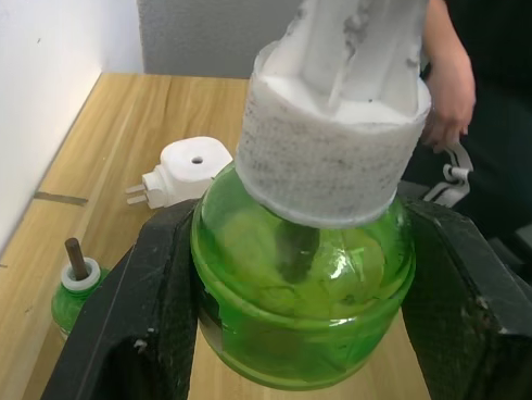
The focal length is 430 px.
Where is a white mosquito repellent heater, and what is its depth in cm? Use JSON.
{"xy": [191, 167], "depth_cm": 33.9}
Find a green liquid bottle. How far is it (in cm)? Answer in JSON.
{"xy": [299, 297], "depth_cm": 6.6}
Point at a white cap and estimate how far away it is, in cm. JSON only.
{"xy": [331, 139], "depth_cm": 5.5}
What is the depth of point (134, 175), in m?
0.384
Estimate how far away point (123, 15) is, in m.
0.589
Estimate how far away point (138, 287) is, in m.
0.063
